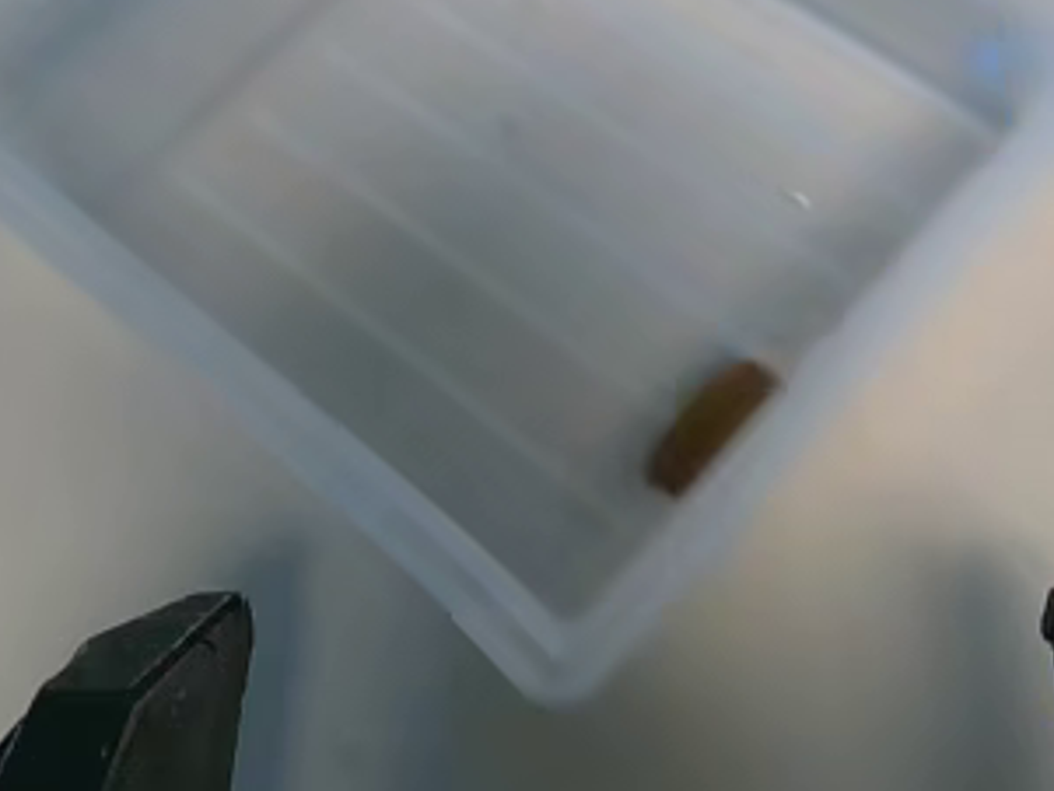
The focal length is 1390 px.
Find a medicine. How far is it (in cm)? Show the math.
Location: (705, 421)
Opposite edges: (654, 484), (759, 362)
Apparent span = √((759 − 654)² + (484 − 362)²) = 161 px
Physical span ≈ 2.0 cm
Depth = focal length × physical span / apparent span = 1390 × 2.0 / 161 = 17.3 cm
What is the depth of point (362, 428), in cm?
17.1
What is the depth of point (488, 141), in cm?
18.6
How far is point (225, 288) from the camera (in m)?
0.18
